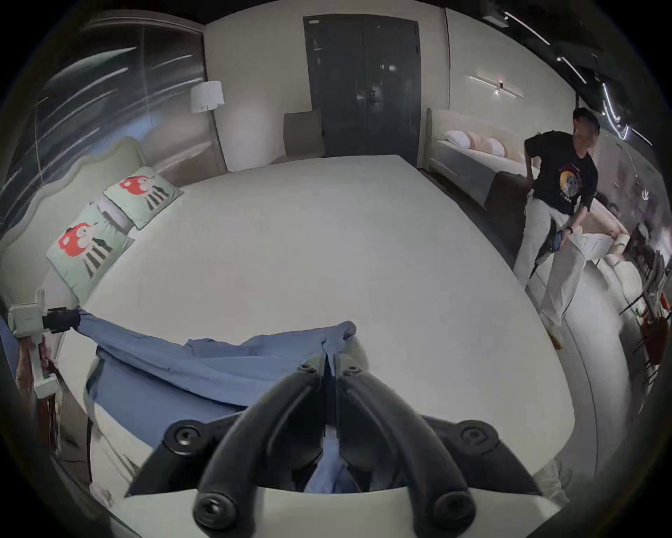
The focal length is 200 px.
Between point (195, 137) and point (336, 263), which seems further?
point (195, 137)

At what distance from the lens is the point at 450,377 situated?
8.98 inches

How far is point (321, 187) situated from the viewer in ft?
2.372

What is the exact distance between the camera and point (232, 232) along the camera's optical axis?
53.5 centimetres

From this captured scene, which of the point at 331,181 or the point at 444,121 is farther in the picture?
the point at 444,121

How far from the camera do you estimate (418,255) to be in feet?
1.347

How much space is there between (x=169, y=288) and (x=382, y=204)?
25.47 inches

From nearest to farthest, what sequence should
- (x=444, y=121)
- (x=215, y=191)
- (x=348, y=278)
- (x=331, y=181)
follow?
(x=348, y=278)
(x=331, y=181)
(x=215, y=191)
(x=444, y=121)

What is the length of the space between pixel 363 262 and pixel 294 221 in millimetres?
252

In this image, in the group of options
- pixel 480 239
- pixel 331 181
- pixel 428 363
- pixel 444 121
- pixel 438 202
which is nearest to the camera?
pixel 428 363

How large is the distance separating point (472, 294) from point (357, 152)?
2702mm

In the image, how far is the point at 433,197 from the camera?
2.065ft

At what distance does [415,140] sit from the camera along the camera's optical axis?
2283mm

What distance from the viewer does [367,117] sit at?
2.092 m

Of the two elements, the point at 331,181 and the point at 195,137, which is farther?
the point at 195,137

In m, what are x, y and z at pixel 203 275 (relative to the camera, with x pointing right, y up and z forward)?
(-0.318, -0.012, 0.410)

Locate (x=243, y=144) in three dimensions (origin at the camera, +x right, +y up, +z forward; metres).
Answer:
(-1.273, 1.720, 2.195)

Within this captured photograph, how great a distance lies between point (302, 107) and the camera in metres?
1.960

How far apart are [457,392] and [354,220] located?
0.456 metres

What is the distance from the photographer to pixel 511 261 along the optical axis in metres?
1.048

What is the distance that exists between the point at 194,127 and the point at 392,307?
2.760 metres

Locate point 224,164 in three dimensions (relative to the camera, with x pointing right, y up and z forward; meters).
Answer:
(-1.568, 1.484, 2.262)

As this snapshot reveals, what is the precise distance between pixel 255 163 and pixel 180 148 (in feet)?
3.727
